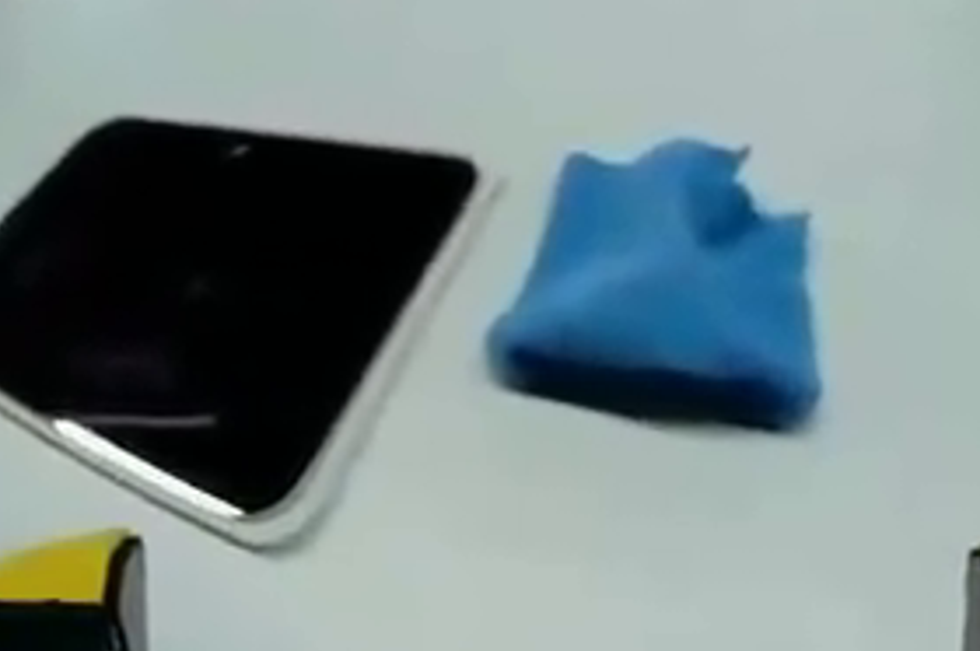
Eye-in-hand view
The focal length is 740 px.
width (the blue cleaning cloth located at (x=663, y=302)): 3.3 inches
